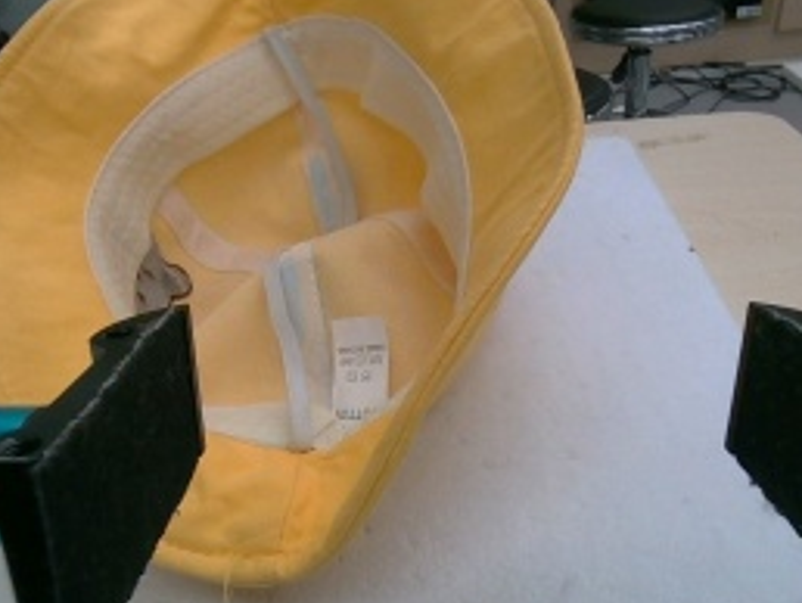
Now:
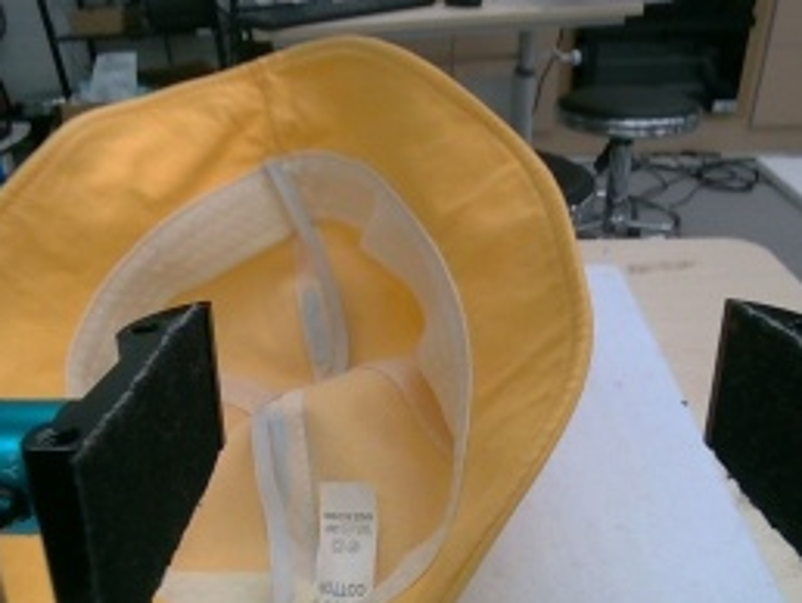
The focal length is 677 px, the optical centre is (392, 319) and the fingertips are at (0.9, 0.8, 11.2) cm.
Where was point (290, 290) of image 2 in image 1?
[297, 162]
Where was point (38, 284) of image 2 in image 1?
[51, 144]
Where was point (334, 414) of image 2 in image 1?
[343, 259]
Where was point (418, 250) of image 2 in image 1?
[415, 91]
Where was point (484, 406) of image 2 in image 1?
[482, 222]
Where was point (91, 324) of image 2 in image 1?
[104, 186]
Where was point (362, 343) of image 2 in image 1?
[370, 206]
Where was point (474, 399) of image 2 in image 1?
[473, 219]
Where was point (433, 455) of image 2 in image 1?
[440, 295]
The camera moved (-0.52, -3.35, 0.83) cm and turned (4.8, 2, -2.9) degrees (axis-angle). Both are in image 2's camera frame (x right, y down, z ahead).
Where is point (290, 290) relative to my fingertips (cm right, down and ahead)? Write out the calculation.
Match in image 1: (297, 162)
Lens distortion: small
With the camera's turn undone = (297, 162) rotated by (-4.8, -2, 2.9) degrees = (281, 215)
Disparity in y = 215 - 290 = -75 px
Pixels from centre = 215 - 319 = -104 px
Depth = (focal length * move down - pixels from centre * move ahead) / disparity = (677 * (-3.35) - (-104) * 0.83) / (-75) = (-2267.95 - (-86.32)) / (-75) = -2181.63 / (-75) = 29.1 cm
Right of the camera = (x - centre x) * depth / focal length = (290 - 392) * 29.1 / 677 = -4.4 cm
Down from the camera = (y - centre y) * depth / focal length = (290 - 319) * 29.1 / 677 = -1.2 cm
From the fingertips = (right, down, depth) - fingertips = (-4.4, -1.2, 29.1) - (0.9, 0.8, 11.2) = (-5.3, -2.0, 17.9) cm
Would the fingertips close on that exact spot? no
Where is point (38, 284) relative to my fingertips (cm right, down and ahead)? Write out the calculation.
Match in image 1: (51, 144)
Lens distortion: small
With the camera's turn undone = (51, 144) rotated by (-4.8, -2, 2.9) degrees = (36, 183)
Disparity in y = 183 - 284 = -101 px
Pixels from centre = 183 - 319 = -136 px
Depth = (focal length * move down - pixels from centre * move ahead) / disparity = (677 * (-3.35) - (-136) * 0.83) / (-101) = (-2267.95 - (-112.88)) / (-101) = -2155.07 / (-101) = 21.3 cm
Right of the camera = (x - centre x) * depth / focal length = (38 - 392) * 21.3 / 677 = -11.1 cm
Down from the camera = (y - centre y) * depth / focal length = (284 - 319) * 21.3 / 677 = -1.1 cm
From the fingertips = (right, down, depth) - fingertips = (-11.1, -1.1, 21.3) - (0.9, 0.8, 11.2) = (-12.0, -1.9, 10.1) cm
Would the fingertips close on that exact spot? no
